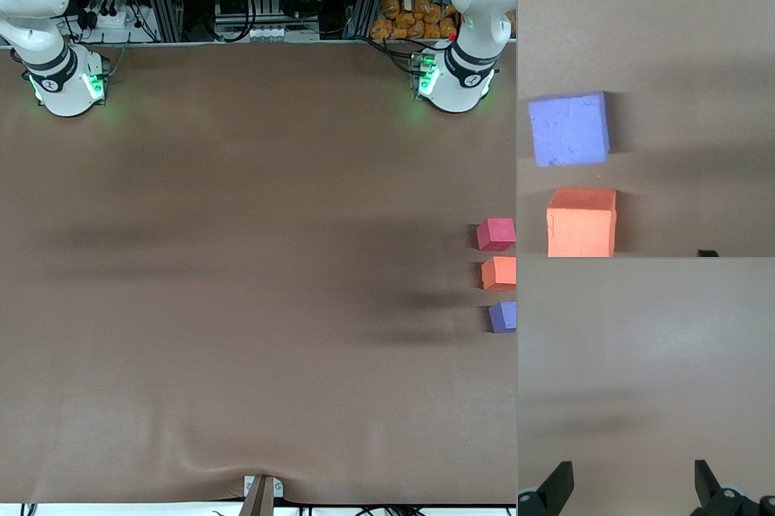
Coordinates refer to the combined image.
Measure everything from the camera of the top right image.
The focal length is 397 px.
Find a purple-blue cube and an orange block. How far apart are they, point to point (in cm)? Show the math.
Purple-blue cube: at (568, 130), depth ≈ 34.4 cm
Orange block: at (580, 230), depth ≈ 36.5 cm
Gap in the image plane ≈ 9.4 cm
Depth gap = 36.5 − 34.4 = 2.1 cm
Distance = √(gap in the image plane² + depth gap²) = √(9.4² + 2.1²) = 9.6 cm
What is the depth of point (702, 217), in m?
0.408
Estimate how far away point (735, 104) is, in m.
0.387
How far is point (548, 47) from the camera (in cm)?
39.1
